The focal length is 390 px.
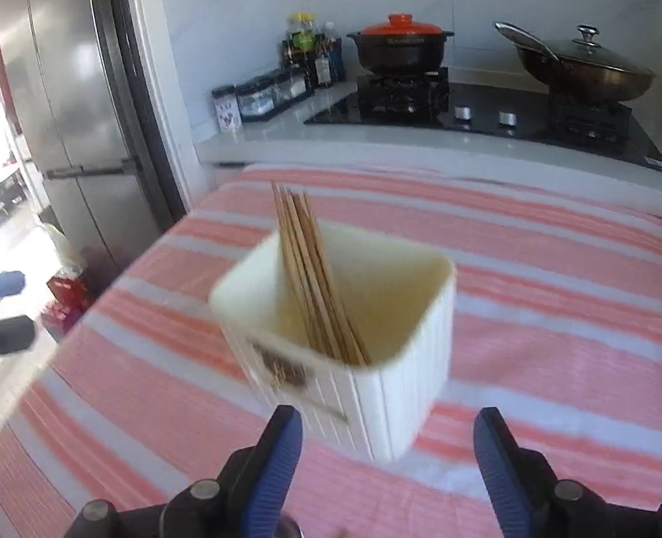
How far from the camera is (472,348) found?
35.7 centimetres

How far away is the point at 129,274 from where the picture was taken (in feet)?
1.877

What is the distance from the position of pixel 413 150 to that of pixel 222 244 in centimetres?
34.8

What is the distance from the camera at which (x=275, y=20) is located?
39.06 inches

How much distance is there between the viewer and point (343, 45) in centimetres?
110.3

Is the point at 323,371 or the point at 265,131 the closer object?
the point at 323,371

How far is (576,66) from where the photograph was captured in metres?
0.548

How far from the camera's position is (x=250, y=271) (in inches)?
12.63

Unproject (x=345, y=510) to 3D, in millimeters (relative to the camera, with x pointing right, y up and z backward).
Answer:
(6, -184, -260)

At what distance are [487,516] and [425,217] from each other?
1.347 ft

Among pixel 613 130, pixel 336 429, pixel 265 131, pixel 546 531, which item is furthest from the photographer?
pixel 265 131

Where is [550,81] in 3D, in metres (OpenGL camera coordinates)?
(0.422, 0.395, -0.636)

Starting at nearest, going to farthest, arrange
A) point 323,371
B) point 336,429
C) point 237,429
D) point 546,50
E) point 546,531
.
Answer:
1. point 546,531
2. point 323,371
3. point 336,429
4. point 237,429
5. point 546,50

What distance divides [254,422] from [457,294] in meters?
0.255

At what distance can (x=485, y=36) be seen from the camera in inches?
36.02

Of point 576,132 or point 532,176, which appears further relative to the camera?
point 576,132

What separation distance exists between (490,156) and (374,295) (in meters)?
0.386

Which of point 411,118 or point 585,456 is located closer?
point 585,456

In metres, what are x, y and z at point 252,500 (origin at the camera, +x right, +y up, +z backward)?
(-0.018, -0.047, -0.069)

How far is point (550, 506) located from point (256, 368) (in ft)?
0.857

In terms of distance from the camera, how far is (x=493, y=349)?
0.350m

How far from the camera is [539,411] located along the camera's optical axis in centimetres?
28.7

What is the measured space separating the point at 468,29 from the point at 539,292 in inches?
35.68
